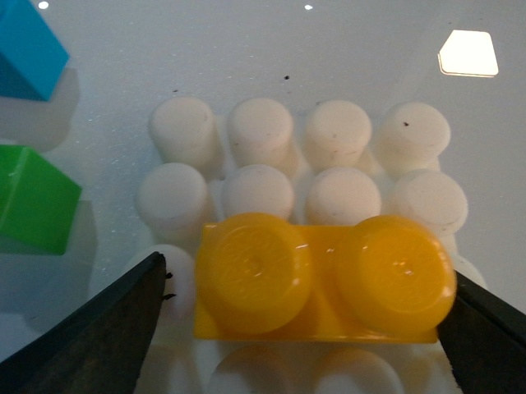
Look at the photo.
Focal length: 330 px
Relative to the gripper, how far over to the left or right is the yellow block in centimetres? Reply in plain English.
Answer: Compared with the fingertips, the yellow block sits off to the side by 0.6 cm to the right.
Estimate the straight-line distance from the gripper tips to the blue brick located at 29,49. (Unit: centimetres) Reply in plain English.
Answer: From the fingertips, the distance to the blue brick located at 29,49 comes to 15.5 cm.
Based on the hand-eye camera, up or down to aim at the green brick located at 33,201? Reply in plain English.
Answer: In the gripper's camera frame, the direction toward the green brick located at 33,201 is up.
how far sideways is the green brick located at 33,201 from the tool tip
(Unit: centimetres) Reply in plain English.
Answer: Taken left-right from the claw, the green brick located at 33,201 is located 9.0 cm to the left.
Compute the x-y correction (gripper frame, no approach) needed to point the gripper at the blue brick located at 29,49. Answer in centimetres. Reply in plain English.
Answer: The in-plane displacement from the gripper axis to the blue brick located at 29,49 amounts to 11.6 cm to the left and 5.5 cm up.
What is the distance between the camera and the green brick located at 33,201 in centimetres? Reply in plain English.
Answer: The depth at the green brick located at 33,201 is 11.5 cm.
